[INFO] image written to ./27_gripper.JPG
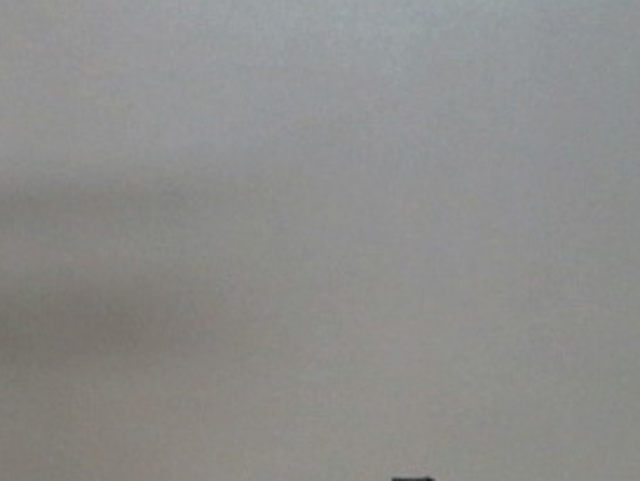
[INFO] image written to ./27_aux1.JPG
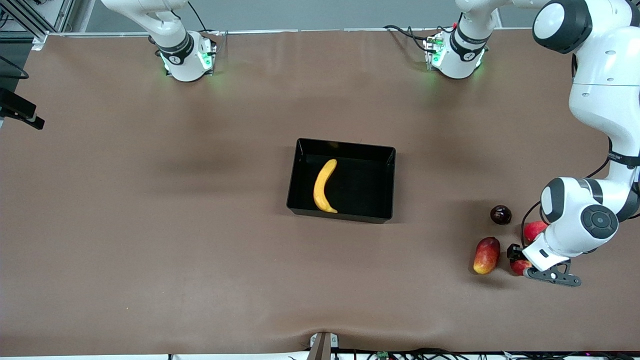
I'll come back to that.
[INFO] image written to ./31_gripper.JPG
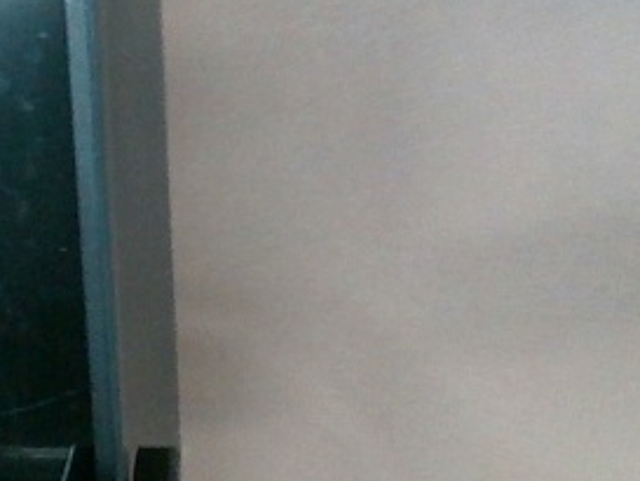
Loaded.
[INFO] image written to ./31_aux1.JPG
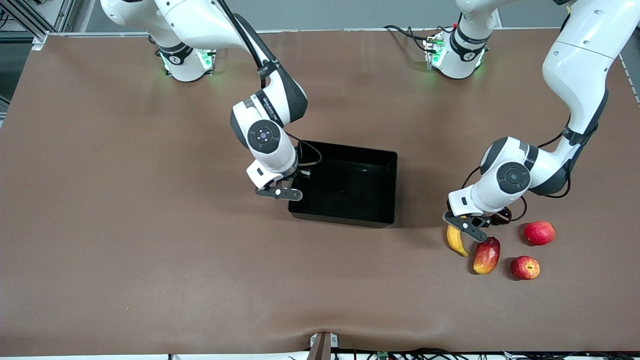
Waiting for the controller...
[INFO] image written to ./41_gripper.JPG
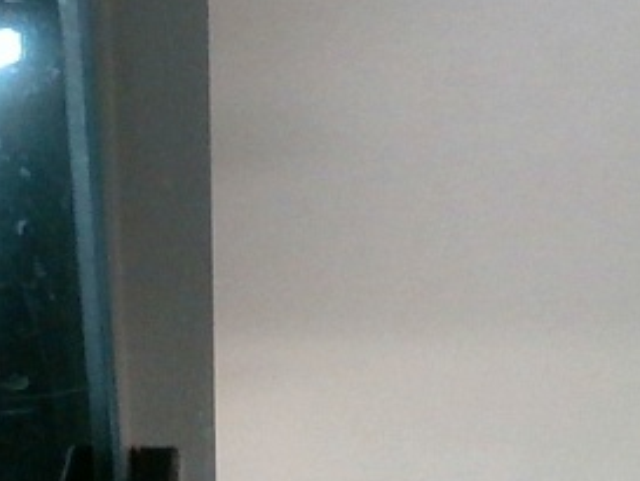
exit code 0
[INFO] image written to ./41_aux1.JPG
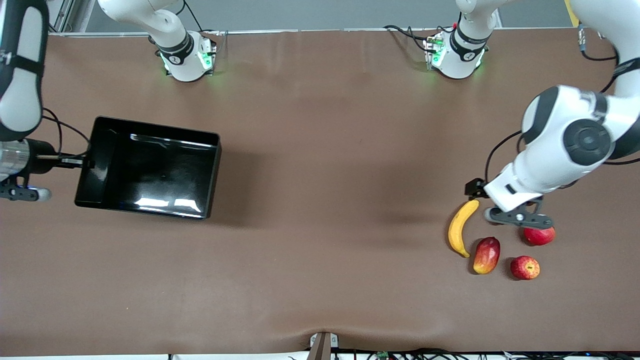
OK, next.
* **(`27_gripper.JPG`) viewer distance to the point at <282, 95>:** 62.0 centimetres
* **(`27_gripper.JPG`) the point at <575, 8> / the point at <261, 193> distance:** 24.5 centimetres
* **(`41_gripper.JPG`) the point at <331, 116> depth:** 41.8 centimetres
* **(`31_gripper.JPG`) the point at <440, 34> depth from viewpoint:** 24.4 centimetres
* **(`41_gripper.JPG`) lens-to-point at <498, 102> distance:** 41.8 centimetres
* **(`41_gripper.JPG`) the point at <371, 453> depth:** 51.4 centimetres
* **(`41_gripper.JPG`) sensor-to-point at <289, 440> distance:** 50.8 centimetres
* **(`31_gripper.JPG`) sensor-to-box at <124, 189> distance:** 12.9 centimetres
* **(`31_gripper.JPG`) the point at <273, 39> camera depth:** 24.0 centimetres
